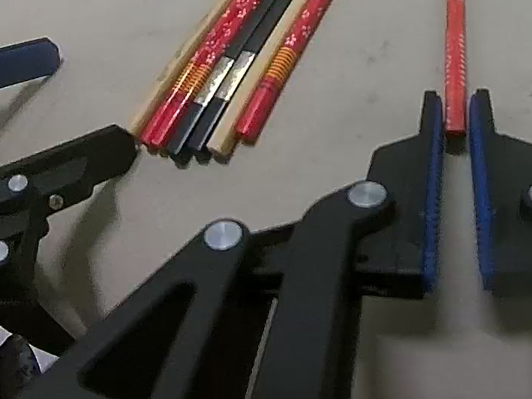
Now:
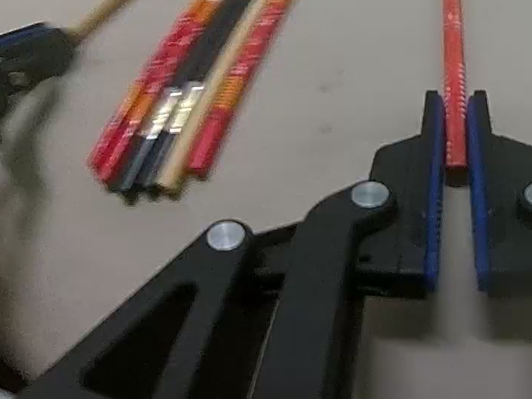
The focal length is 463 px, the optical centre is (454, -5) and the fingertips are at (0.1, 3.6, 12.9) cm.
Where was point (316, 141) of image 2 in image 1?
[358, 111]
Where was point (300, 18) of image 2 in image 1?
out of view
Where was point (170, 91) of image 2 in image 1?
[223, 60]
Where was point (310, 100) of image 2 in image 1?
[356, 71]
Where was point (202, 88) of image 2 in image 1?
[254, 58]
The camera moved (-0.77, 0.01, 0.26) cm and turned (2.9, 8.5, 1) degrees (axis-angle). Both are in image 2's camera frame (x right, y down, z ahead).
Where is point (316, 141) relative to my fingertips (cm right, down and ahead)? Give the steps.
Same point in image 1: (358, 111)
Lens distortion: too large to triangulate
Depth by eye ≈ 12.7 cm
Right of the camera ≈ -4.1 cm
Down from the camera ≈ 4.3 cm
From the fingertips = (right, down, depth) − fingertips = (-4.1, 4.3, 12.7) − (0.1, 3.6, 12.9) = (-4.2, 0.7, -0.2) cm
If I closed now, would that point be between the fingertips? maybe
